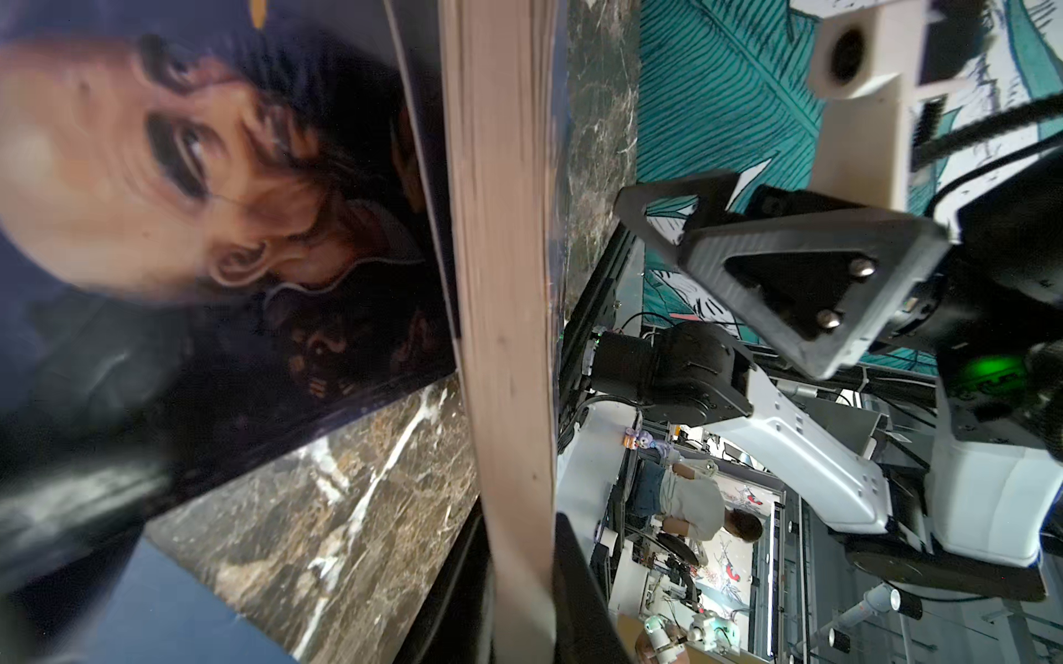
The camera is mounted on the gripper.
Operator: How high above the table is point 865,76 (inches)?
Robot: 6.2 inches
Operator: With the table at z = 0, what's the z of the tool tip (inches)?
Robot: 3.3 inches
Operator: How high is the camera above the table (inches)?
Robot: 4.6 inches
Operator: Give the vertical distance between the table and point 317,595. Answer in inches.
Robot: 0.0 inches
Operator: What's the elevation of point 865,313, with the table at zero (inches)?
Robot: 6.7 inches
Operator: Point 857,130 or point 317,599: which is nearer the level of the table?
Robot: Point 317,599
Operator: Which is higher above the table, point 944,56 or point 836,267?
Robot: Point 944,56
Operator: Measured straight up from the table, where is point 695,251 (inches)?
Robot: 4.2 inches
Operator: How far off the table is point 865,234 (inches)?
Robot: 6.4 inches
